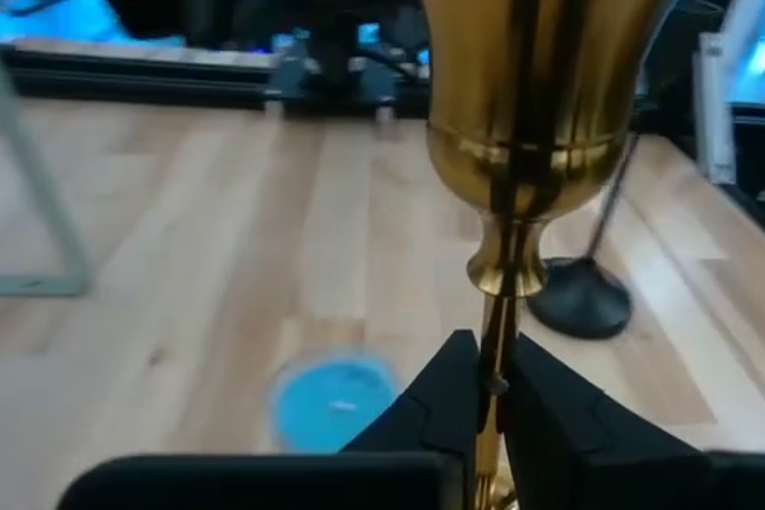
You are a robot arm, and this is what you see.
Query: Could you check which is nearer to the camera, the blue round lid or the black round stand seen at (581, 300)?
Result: The blue round lid is closer to the camera.
